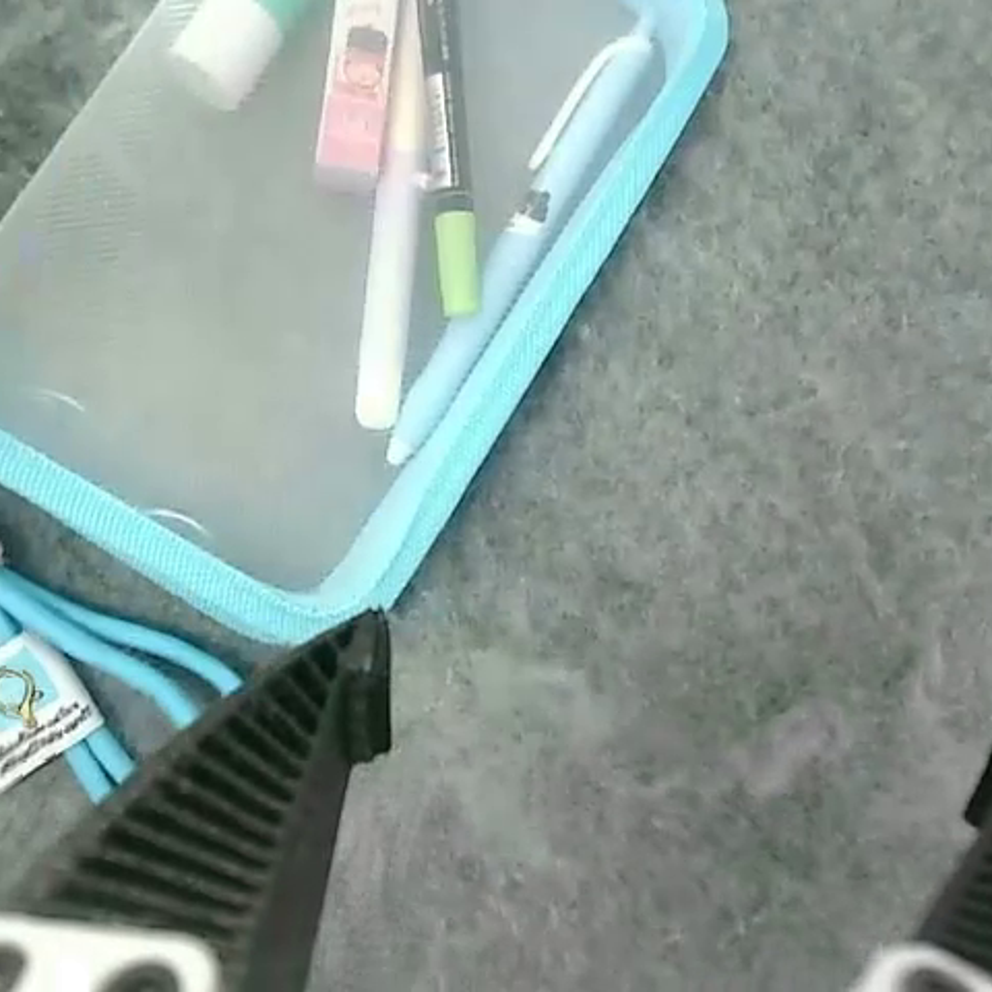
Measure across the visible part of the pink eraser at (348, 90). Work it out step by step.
Actual size: about 1.5 cm
Endpoints: (324, 88), (384, 94)
Size in pixels = sqrt((384 - 324)^2 + (94 - 88)^2) = 60 px
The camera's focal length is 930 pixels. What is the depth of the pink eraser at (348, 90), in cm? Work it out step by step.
Distance from the camera = focal length * actual size / size in pixels = 930 * 1.5 / 60 = 23.2 cm
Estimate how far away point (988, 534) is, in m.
0.274
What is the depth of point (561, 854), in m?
0.246
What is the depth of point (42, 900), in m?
0.079
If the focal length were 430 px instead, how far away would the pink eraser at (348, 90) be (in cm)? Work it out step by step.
Distance from the camera = focal length * actual size / size in pixels = 430 * 1.5 / 60 = 10.8 cm
